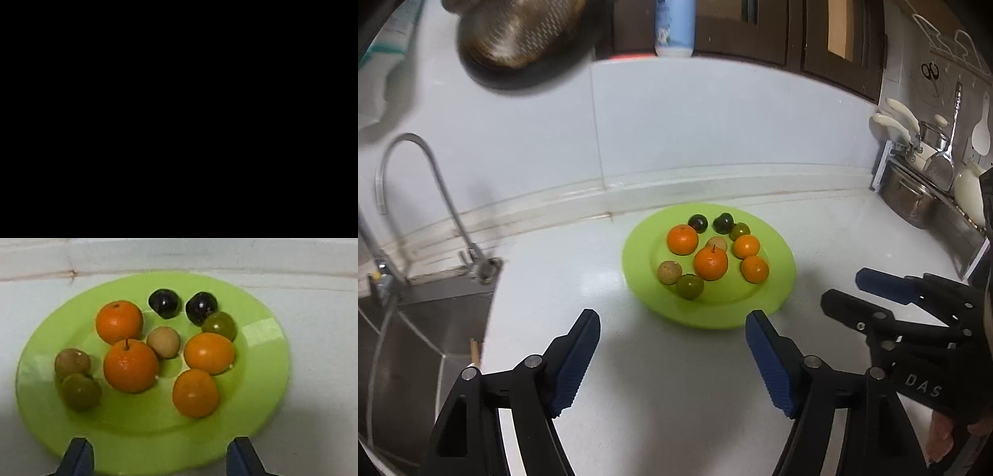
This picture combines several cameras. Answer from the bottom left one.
**Let me know whether the stemmed orange @ <131, 365> exceeds 0.8 inches in width.
A. Yes
B. No**
A.

**Estimate the distance between the camera and the stemmed orange @ <131, 365>.
A. 2.7 inches
B. 5.1 inches
C. 18.5 inches
D. 9.7 inches**
D.

